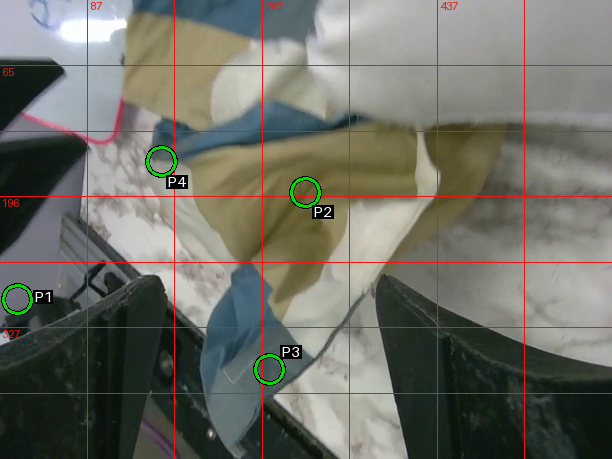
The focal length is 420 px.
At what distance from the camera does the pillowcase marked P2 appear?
28.4 cm.
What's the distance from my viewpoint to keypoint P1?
70.2 cm.
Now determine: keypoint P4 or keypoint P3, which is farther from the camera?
Keypoint P4.
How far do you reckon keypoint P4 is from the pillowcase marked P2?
11.0 cm.
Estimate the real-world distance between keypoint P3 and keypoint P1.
70.9 cm.
